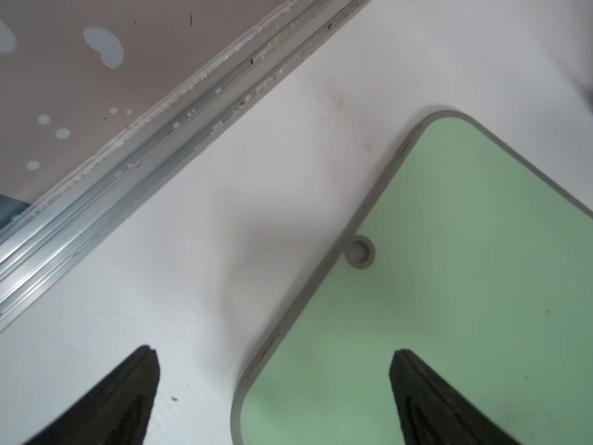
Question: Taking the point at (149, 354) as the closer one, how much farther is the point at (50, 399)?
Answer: Roughly 3.8cm.

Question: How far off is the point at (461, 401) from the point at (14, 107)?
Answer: Looks like 24.1cm.

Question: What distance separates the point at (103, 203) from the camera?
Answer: That's 15.0cm.

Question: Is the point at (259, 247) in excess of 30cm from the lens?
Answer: no

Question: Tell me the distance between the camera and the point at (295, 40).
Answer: Estimated at 19.2cm.

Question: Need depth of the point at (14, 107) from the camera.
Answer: It's 13.0cm away.

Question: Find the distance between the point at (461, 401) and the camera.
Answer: Somewhere near 7.4cm.

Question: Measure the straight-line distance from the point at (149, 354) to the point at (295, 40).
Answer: About 21.3cm.

